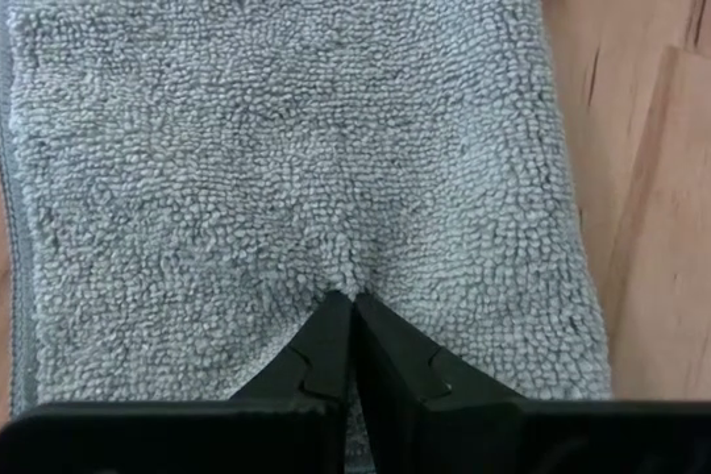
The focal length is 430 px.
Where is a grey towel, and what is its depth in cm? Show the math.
Location: (269, 152)
Opposite edges: (7, 206), (570, 192)
Size in pixels = sqrt((570 - 7)^2 + (206 - 192)^2) = 563 px
Real size ≈ 13.0 cm
Distance = focal length * real size / size in pixels = 430 * 13.0 / 563 = 9.9 cm
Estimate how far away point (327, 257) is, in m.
0.099
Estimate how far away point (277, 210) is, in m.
0.101
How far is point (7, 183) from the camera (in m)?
0.099
